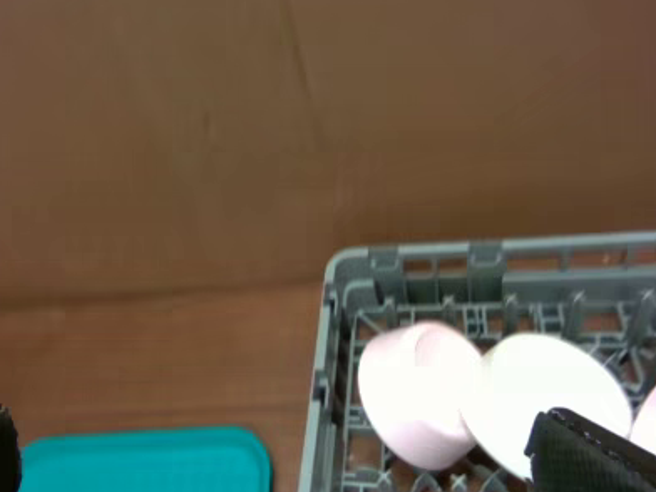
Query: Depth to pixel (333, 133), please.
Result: 19.8 inches or so.
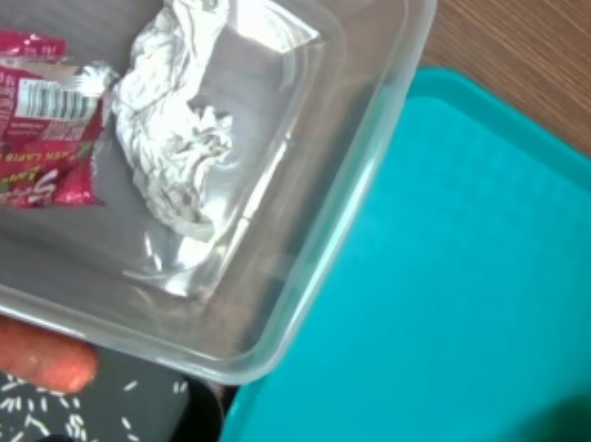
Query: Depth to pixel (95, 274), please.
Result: 12.5 inches or so.
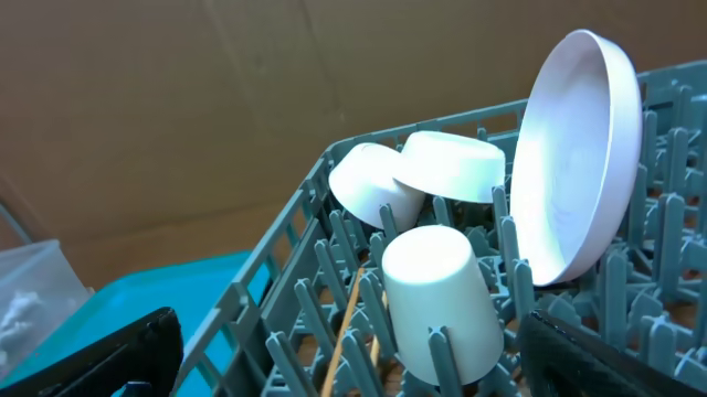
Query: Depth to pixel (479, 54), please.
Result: 20.2 inches or so.
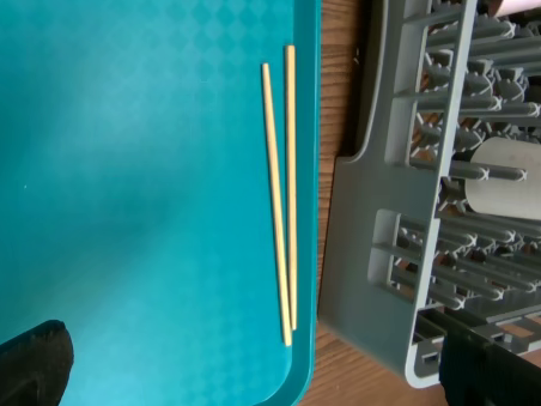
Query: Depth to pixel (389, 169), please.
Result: 11.7 inches or so.
